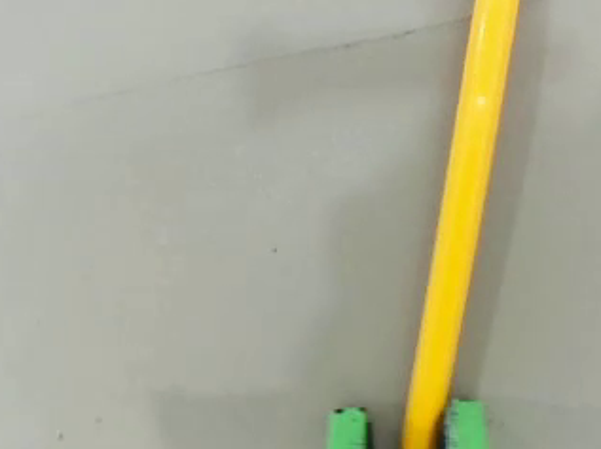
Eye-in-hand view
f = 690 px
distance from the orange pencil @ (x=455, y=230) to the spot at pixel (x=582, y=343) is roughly 0.040 m
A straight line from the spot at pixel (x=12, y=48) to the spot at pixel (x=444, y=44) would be 0.088 m long.
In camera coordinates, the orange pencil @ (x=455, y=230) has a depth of 0.126 m.
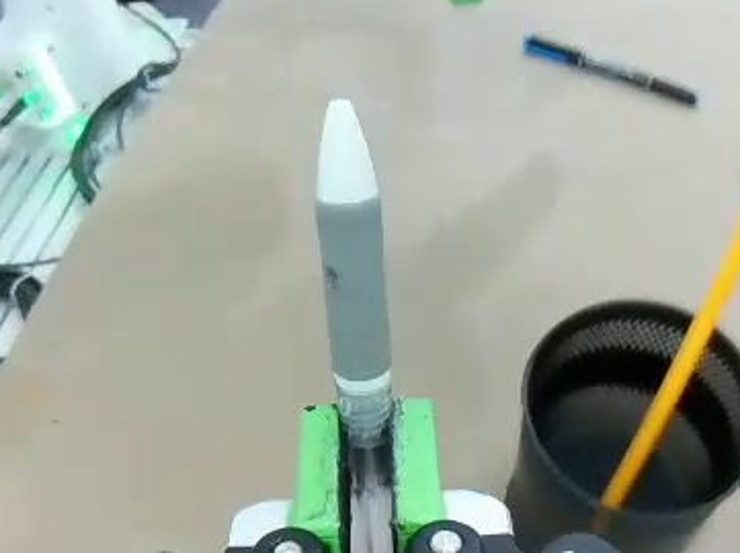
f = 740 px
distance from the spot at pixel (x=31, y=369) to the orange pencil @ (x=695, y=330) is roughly 0.327 m
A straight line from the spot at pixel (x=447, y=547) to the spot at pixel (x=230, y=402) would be 0.266 m long.
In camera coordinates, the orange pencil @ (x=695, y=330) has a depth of 0.230 m.
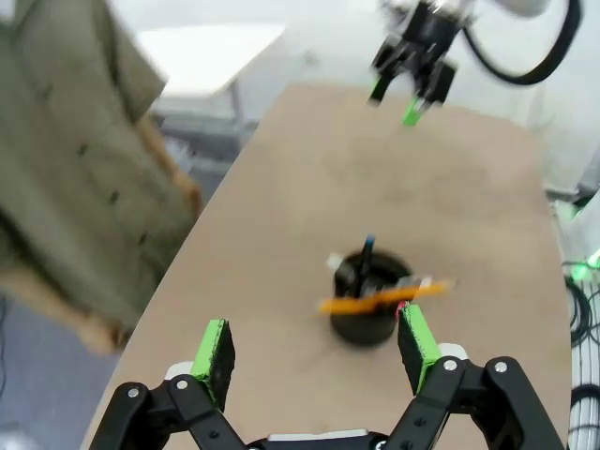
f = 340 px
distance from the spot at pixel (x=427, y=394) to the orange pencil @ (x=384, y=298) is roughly 0.238 m
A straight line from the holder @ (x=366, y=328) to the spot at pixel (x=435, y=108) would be 0.571 m long.
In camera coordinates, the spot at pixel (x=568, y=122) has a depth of 1.269 m.
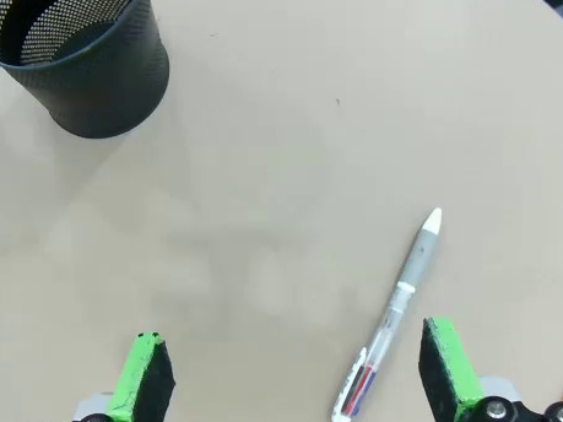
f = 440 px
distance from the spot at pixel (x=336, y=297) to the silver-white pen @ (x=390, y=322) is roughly 0.035 m
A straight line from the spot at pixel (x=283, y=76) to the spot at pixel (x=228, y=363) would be 0.172 m long.
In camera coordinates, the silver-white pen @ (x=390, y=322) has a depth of 0.248 m.
